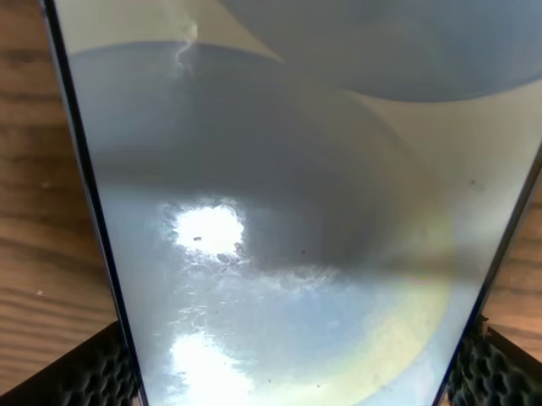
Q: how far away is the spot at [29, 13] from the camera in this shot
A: 0.063 meters or so.
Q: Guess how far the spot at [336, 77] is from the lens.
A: I'd say 0.062 meters.
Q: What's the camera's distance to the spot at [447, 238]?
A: Looks like 0.077 meters.
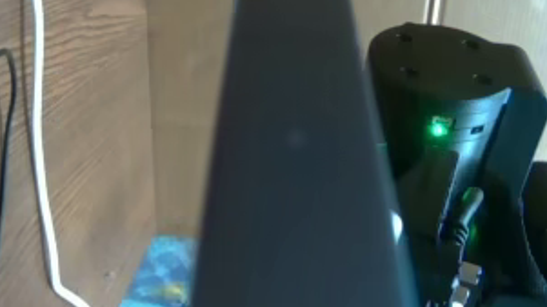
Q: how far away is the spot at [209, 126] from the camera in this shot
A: 0.996 meters or so.
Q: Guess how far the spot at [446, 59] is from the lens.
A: I'd say 0.237 meters.
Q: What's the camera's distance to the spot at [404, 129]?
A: Looks like 0.220 meters.
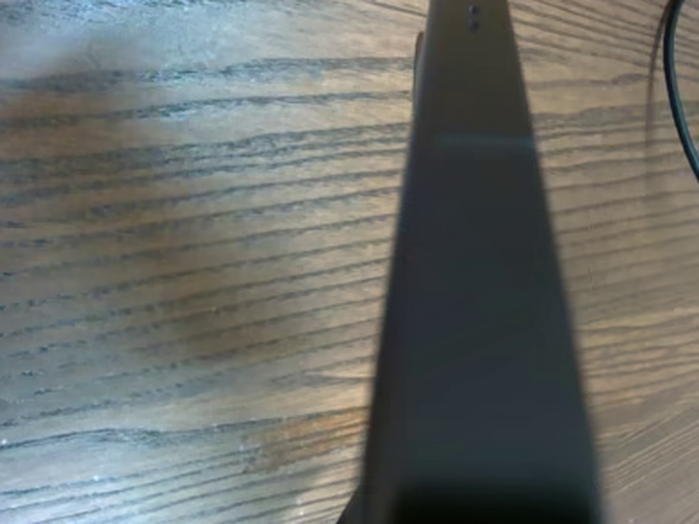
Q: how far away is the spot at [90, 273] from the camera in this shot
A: 0.161 meters or so.
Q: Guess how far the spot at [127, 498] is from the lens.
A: I'd say 0.180 meters.
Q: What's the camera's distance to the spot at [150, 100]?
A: Looks like 0.158 meters.
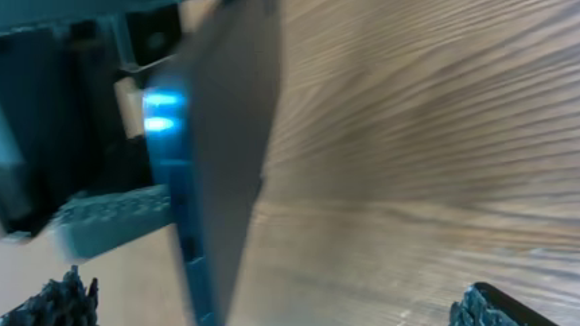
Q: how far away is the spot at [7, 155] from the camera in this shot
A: 0.147 meters or so.
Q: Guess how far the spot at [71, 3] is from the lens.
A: I'd say 0.119 meters.
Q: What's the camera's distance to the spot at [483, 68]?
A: Looks like 0.302 meters.
